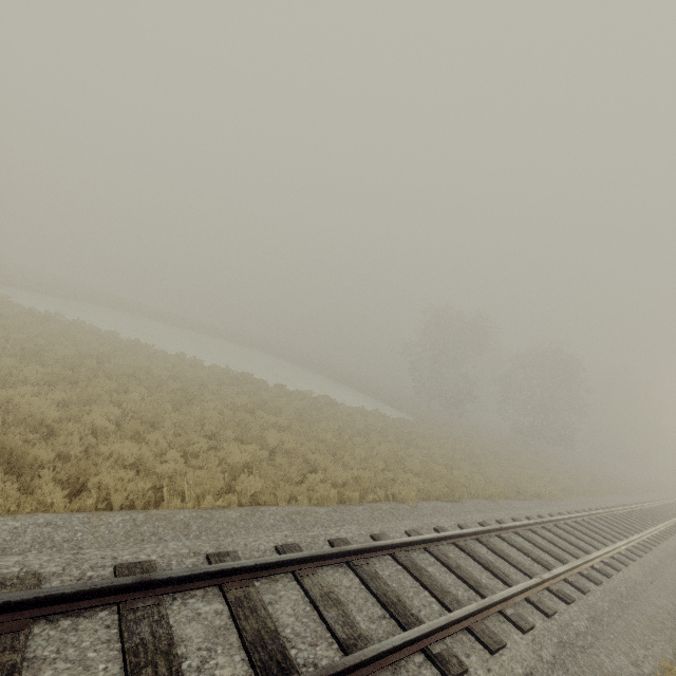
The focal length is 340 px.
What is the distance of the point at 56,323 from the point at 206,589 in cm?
1855

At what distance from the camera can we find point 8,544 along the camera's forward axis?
3.90 meters

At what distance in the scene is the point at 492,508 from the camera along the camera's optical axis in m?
11.5

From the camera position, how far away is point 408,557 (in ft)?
20.3

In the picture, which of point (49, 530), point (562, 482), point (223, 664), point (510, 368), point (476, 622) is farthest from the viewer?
point (510, 368)

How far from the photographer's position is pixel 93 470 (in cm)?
579

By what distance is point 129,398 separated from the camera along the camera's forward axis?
10.4 meters

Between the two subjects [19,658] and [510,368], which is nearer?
[19,658]

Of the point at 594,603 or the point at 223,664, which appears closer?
the point at 223,664

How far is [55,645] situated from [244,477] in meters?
4.65

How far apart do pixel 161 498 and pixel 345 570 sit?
3721 millimetres

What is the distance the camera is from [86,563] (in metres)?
3.83

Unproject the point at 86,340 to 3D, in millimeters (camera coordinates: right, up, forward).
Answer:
(-11779, -123, 15805)

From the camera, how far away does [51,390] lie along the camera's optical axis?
8.95 m

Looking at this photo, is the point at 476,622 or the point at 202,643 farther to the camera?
the point at 476,622

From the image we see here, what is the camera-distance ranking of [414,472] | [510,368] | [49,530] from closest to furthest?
[49,530]
[414,472]
[510,368]

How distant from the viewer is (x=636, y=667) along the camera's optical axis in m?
5.66

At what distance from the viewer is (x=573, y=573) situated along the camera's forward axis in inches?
313

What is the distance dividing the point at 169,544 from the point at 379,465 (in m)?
8.55

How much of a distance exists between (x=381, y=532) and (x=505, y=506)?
307 inches

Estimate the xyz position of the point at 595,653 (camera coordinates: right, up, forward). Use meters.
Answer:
(4.30, -5.27, 5.65)

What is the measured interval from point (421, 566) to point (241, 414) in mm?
7874

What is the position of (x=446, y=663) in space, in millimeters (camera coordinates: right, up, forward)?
(1313, -3950, 4098)
